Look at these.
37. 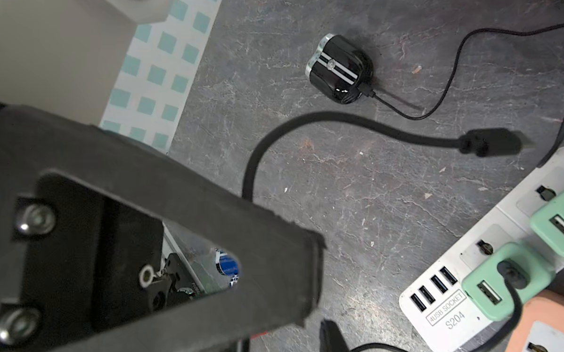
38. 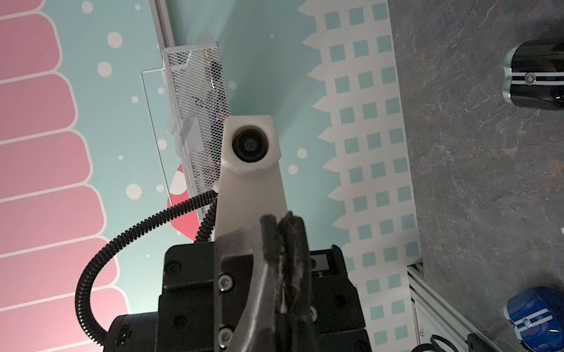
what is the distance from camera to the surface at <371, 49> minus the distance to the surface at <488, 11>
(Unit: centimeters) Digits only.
30.7
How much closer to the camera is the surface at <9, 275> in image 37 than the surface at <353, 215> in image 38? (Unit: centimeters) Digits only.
63.8
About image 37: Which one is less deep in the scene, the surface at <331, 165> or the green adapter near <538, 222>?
green adapter near <538, 222>
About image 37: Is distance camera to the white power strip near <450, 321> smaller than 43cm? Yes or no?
yes
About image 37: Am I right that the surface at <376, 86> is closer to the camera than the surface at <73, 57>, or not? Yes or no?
no
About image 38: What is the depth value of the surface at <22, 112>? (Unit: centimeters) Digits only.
62.6
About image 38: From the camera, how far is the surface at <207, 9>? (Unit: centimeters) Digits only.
62.7
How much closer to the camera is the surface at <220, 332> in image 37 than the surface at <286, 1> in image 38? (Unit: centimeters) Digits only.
58.0
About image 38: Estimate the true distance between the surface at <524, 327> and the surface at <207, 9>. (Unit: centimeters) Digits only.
68.4
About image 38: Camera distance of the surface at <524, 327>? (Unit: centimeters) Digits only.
35.2
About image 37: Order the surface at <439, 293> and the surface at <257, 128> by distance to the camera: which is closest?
surface at <439, 293>
